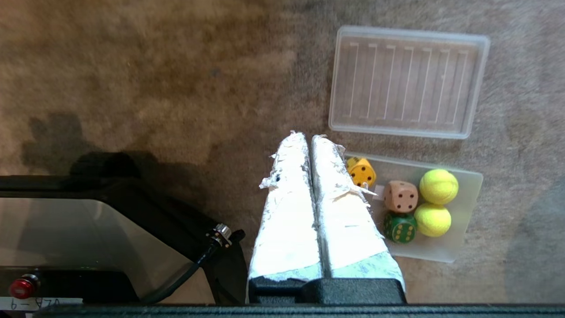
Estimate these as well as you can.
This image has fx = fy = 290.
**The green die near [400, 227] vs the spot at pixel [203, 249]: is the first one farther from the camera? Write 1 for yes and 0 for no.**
1

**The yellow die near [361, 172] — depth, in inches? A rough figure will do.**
20

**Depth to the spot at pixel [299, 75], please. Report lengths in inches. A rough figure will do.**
21

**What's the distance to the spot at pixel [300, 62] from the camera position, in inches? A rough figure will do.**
21

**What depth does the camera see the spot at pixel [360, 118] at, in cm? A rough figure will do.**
54

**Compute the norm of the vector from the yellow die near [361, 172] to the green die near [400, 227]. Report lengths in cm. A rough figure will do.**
14

